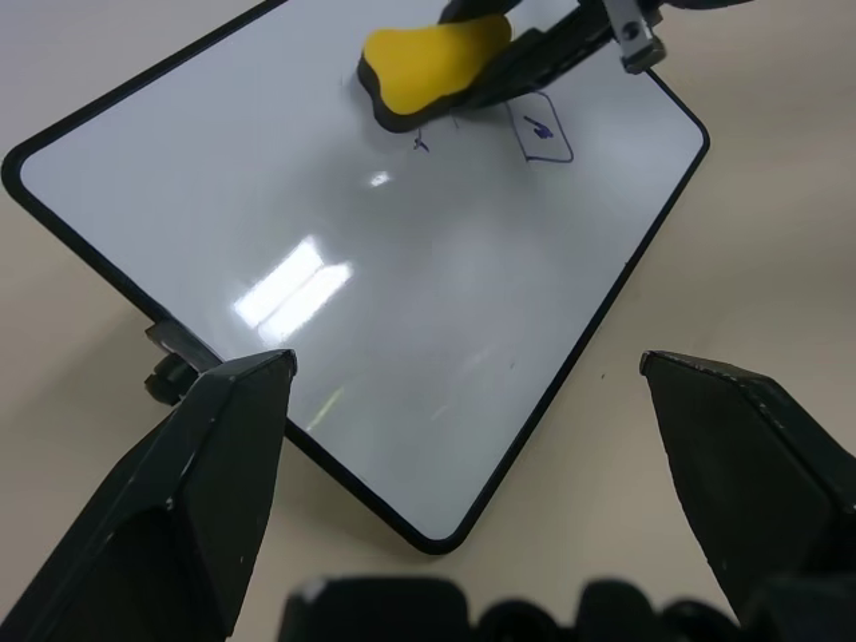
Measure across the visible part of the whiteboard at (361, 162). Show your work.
Real size ≈ 19.3 cm
Edges: (213, 36), (581, 350)
Size in pixels = √((581 − 213)² + (350 − 36)²) = 484 px
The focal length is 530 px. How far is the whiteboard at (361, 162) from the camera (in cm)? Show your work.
Distance from the camera = focal length × real size ÷ size in pixels = 530 × 19.3 ÷ 484 = 21.1 cm
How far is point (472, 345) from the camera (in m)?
0.209
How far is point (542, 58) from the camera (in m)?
0.192
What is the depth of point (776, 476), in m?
0.067
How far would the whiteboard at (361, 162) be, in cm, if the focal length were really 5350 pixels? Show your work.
Distance from the camera = focal length × real size ÷ size in pixels = 5350 × 19.3 ÷ 484 = 213.3 cm
